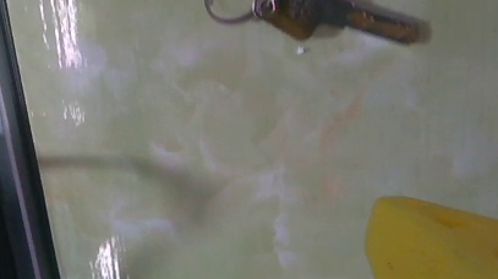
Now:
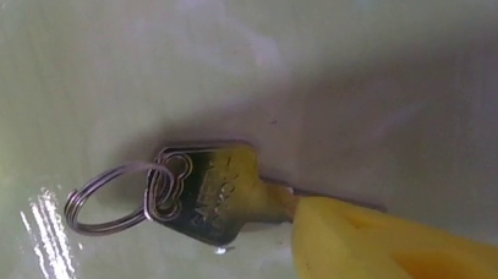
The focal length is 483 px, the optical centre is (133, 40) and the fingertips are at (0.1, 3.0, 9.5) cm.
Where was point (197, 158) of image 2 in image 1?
out of view
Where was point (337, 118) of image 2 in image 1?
out of view
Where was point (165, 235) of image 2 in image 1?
[263, 35]
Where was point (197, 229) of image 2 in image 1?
[287, 25]
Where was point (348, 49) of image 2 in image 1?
out of view
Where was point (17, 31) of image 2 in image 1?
out of view
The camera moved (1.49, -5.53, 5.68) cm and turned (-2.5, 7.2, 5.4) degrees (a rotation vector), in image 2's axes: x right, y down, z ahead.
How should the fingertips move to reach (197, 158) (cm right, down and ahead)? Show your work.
Match in image 1: out of view, so can't triangulate
Depth by eye ≈ 9.9 cm
Right of the camera = (x - centre x) · depth / focal length = (197 - 133) · 9.9 / 483 = 1.3 cm
Down from the camera = (y - centre y) · depth / focal length = (158 - 40) · 9.9 / 483 = 2.4 cm
Offset = (right, down, depth) - fingertips = (1.3, 2.4, 9.9) - (0.1, 3.0, 9.5) = (1.2, -0.6, 0.4) cm
Between the fingers? maybe
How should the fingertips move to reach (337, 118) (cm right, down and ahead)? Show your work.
Match in image 1: out of view, so can't triangulate
Depth by eye ≈ 9.8 cm
Right of the camera = (x - centre x) · depth / focal length = (337 - 133) · 9.8 / 483 = 4.1 cm
Down from the camera = (y - centre y) · depth / focal length = (118 - 40) · 9.8 / 483 = 1.6 cm
Offset = (right, down, depth) - fingertips = (4.1, 1.6, 9.8) - (0.1, 3.0, 9.5) = (4.0, -1.4, 0.3) cm
Between the fingers? maybe
